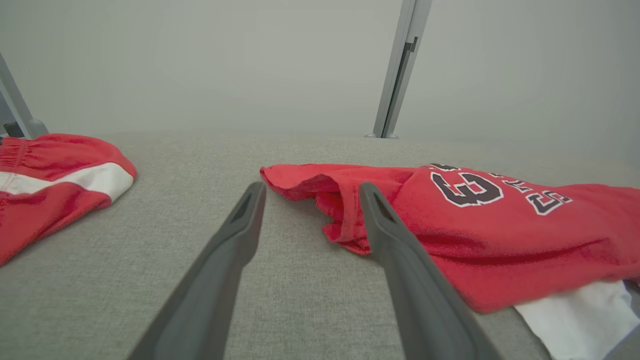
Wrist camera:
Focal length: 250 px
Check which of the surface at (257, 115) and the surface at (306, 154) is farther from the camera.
surface at (257, 115)
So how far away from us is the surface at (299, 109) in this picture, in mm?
668
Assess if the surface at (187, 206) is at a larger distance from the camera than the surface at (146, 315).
yes
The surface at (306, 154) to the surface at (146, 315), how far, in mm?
244
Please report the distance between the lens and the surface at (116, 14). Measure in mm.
523
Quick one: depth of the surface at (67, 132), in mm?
678
